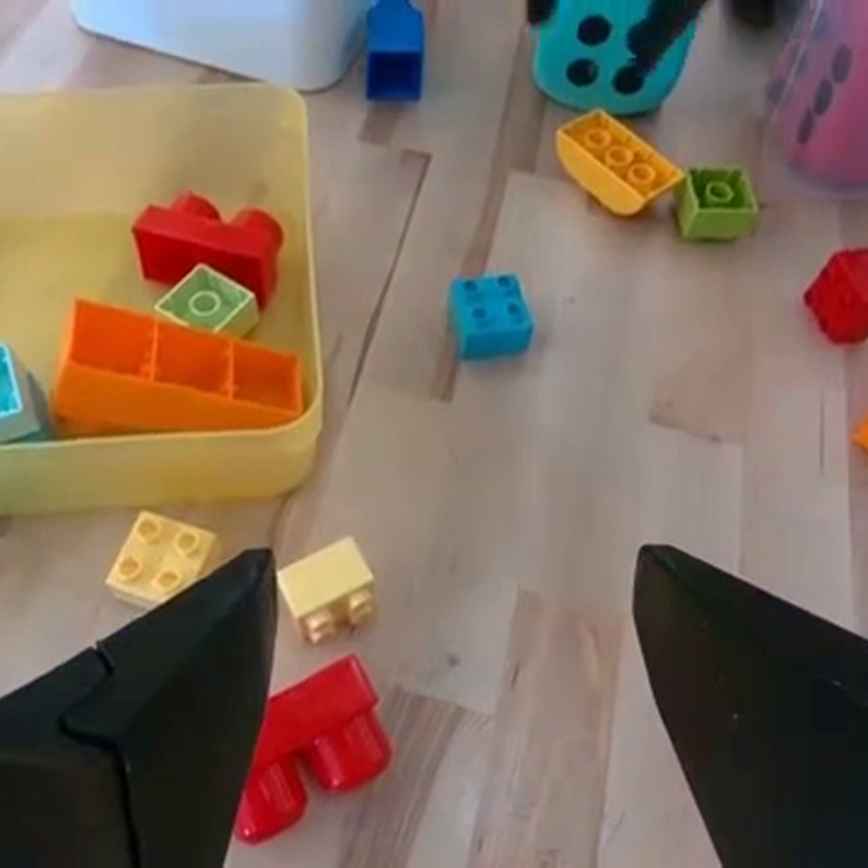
I need to move sideways to line up with the small light-blue block, and the move is 3.2 cm right.
The estimated depth of the small light-blue block from the camera is 35.3 cm.
